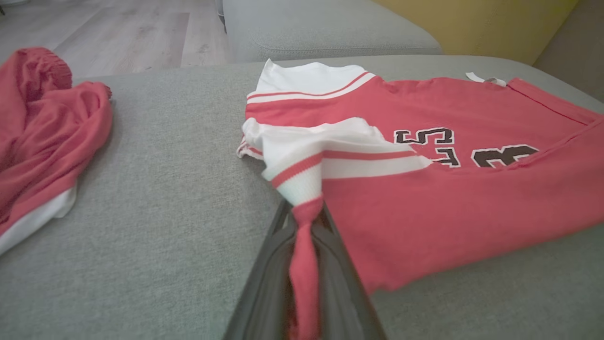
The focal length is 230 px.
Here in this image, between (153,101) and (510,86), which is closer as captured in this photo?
(153,101)

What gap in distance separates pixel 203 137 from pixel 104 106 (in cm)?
9.0

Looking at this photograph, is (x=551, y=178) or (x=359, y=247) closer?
(x=359, y=247)

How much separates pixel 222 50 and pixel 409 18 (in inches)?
39.12

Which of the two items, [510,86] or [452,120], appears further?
[510,86]

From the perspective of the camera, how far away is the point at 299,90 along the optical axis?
26.1 cm

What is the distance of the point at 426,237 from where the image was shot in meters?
0.148

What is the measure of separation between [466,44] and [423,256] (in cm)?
75.9

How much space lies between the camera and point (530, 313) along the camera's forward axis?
0.509 feet

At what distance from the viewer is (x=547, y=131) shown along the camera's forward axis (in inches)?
9.73

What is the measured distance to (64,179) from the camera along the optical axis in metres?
0.158

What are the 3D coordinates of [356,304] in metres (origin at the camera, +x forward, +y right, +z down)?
(0.058, 0.014, 0.031)

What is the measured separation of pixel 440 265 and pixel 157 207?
0.196 metres

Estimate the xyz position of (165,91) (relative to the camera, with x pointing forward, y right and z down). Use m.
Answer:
(0.272, -0.163, -0.107)

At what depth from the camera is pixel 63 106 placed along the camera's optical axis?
0.618ft

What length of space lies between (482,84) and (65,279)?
47.8 cm

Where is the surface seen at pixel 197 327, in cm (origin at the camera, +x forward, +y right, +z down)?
(12.8, -5.9, 8.3)

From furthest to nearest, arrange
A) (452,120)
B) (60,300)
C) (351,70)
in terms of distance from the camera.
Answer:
(351,70) → (452,120) → (60,300)

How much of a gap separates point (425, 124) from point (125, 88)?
354mm

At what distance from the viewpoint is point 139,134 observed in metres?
0.212

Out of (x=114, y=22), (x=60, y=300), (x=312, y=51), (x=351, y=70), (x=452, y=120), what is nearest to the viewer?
(x=60, y=300)

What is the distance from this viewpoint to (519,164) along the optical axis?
20.2cm

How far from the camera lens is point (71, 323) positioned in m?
0.121
